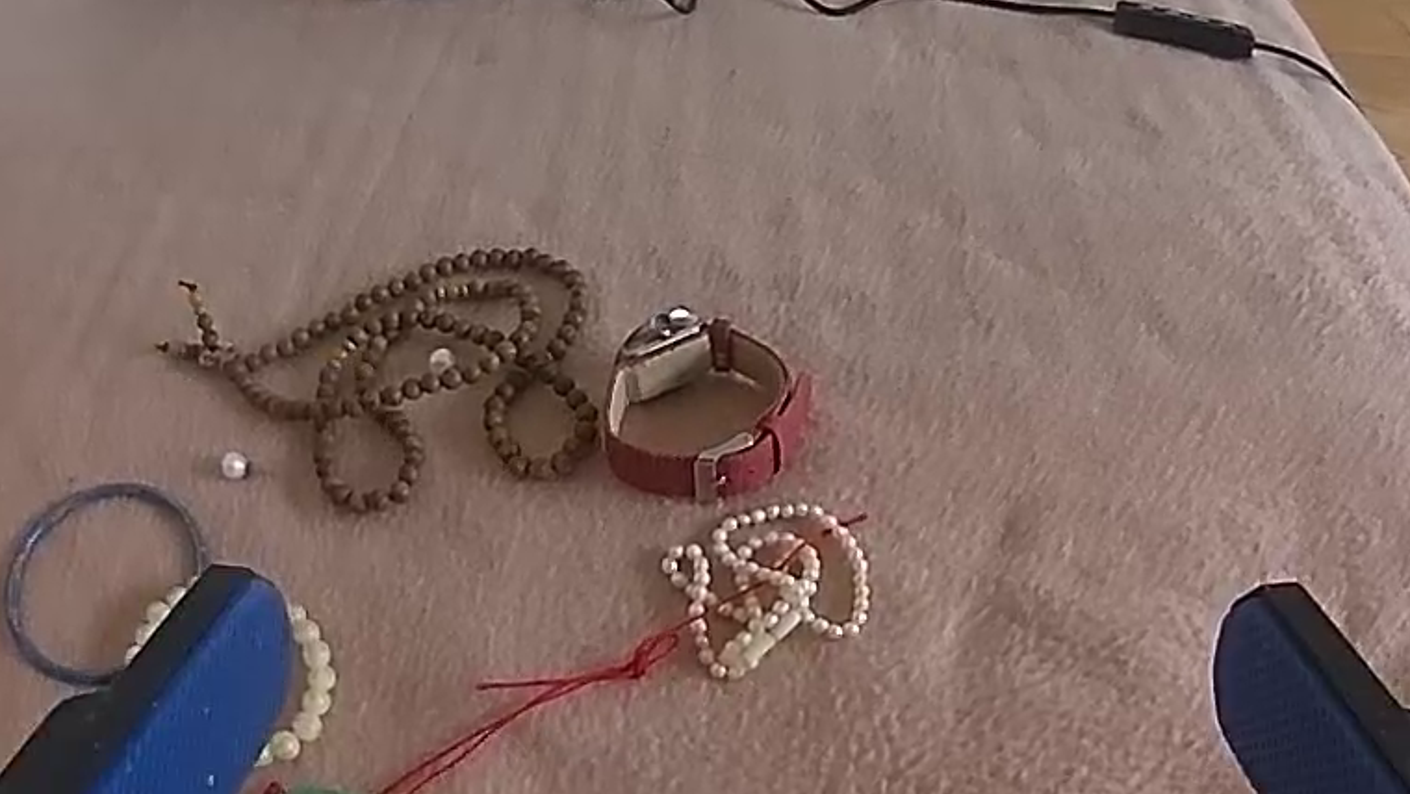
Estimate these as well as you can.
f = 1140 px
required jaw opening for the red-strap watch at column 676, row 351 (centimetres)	6.2
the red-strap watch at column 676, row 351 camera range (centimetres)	34.8
